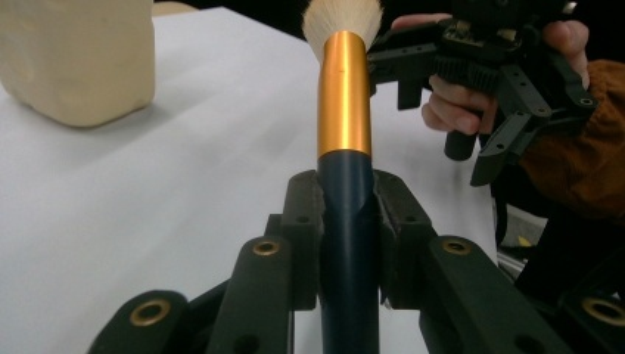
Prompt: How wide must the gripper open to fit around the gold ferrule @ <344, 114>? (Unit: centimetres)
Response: around 1.5 cm

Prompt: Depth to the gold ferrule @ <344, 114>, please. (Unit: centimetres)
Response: around 8.9 cm

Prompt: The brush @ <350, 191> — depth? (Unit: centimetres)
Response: around 8.1 cm

